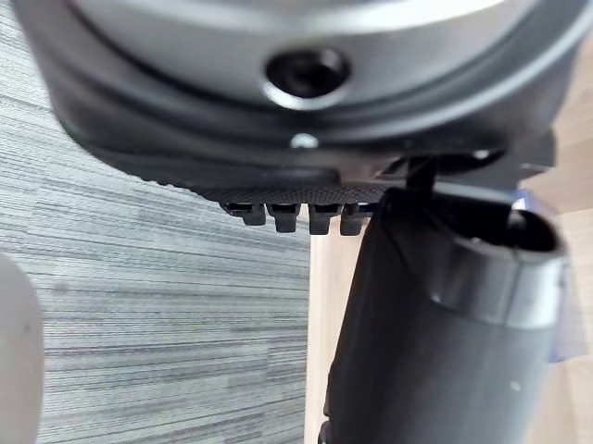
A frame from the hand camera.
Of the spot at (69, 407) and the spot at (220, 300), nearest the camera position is the spot at (69, 407).
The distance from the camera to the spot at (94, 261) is 482 millimeters.
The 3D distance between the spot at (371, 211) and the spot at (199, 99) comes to 93 millimeters.
